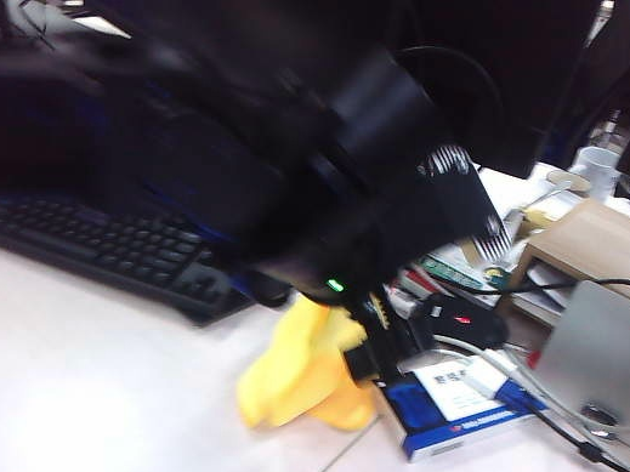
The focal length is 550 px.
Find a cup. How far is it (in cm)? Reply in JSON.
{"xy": [595, 163], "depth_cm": 98.8}
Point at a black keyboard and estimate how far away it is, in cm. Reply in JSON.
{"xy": [158, 260], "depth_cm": 68.7}
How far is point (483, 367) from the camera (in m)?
0.636
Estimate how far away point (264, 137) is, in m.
0.224
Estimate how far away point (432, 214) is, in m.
0.313
